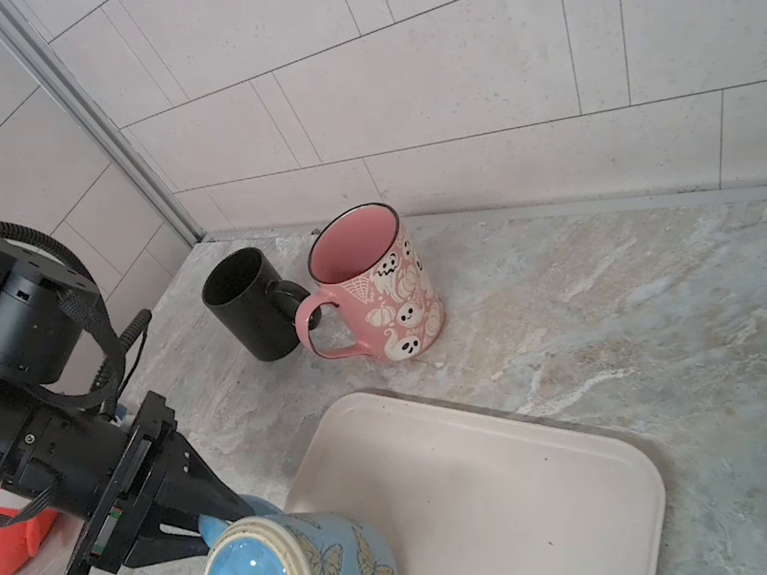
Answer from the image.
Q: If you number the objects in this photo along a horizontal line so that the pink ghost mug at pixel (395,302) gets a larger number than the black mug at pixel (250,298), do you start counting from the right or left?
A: Left.
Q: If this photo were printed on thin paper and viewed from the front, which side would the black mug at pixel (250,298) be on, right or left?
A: Left.
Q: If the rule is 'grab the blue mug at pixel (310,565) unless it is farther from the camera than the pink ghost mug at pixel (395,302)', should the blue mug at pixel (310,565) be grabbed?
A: Yes.
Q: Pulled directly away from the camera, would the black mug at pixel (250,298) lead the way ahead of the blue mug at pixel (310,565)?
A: Yes.
